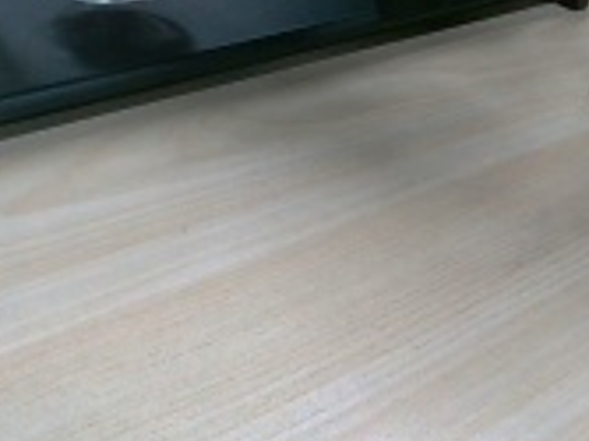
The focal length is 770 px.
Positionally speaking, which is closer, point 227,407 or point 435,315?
point 227,407

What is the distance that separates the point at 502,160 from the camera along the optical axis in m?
0.255

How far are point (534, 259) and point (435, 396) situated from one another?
62 millimetres

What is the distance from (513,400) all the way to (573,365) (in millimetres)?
21

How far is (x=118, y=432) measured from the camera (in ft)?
0.507

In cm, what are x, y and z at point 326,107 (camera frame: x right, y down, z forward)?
(1.1, -4.1, 27.5)

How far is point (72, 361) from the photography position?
168mm

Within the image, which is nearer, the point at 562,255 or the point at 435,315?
the point at 435,315

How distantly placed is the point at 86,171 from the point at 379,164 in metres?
0.092

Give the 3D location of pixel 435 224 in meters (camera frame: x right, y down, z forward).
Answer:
(0.040, 0.001, 0.223)

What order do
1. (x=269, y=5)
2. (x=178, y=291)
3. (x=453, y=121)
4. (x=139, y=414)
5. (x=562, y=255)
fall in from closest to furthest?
1. (x=139, y=414)
2. (x=178, y=291)
3. (x=562, y=255)
4. (x=453, y=121)
5. (x=269, y=5)

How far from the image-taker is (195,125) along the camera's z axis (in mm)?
256

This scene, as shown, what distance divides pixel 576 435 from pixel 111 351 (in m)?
0.102

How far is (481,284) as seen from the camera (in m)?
0.203

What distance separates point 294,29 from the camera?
0.975 feet

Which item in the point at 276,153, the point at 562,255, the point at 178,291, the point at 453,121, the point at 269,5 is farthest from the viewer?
the point at 269,5

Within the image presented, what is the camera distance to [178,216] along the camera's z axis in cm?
21.4

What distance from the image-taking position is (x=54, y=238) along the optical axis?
20.2cm

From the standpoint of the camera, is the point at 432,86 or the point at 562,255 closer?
the point at 562,255

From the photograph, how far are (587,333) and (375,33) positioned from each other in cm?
17.4

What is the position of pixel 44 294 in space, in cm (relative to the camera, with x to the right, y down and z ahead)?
(-6.1, 1.8, 18.4)

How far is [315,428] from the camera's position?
6.30 inches

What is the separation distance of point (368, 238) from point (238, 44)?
0.108 meters
